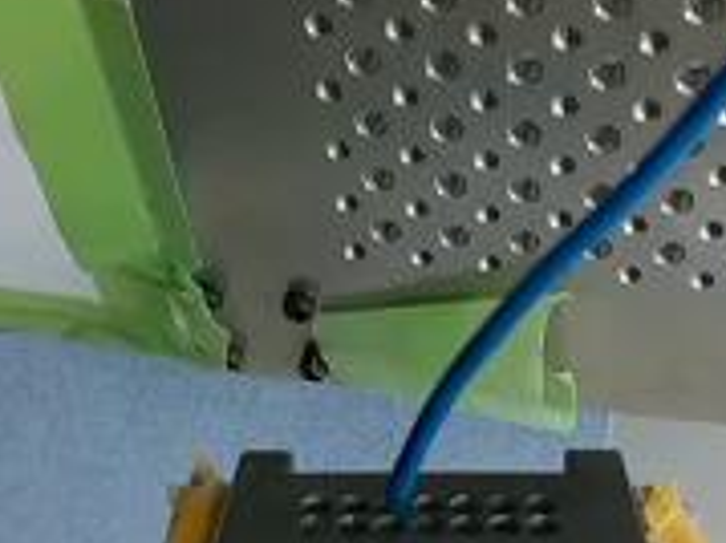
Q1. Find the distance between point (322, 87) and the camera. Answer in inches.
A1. ~12.9 inches

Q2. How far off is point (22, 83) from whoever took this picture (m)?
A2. ~0.350 metres

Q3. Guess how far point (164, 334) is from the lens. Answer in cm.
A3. ~43.1 centimetres

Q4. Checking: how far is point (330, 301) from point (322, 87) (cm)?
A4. ~8.8 centimetres

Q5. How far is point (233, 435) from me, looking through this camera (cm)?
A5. ~49.2 centimetres

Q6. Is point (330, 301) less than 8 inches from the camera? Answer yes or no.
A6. No

